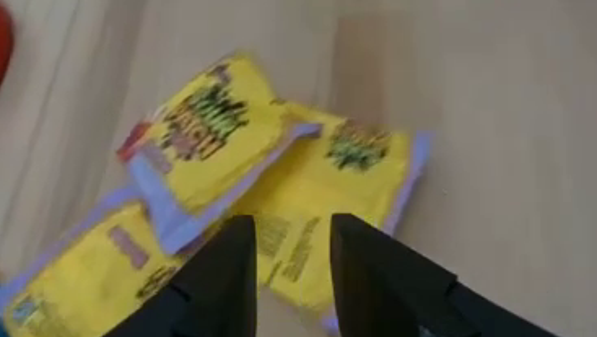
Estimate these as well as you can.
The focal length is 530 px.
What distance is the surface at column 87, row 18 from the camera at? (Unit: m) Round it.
Around 0.30 m.
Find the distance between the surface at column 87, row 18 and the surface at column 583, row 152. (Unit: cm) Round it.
Around 26 cm.
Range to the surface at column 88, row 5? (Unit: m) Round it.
Around 0.30 m.
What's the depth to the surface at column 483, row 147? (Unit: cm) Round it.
Around 21 cm.
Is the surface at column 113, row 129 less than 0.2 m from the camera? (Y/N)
N.
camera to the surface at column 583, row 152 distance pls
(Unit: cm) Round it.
Around 20 cm.
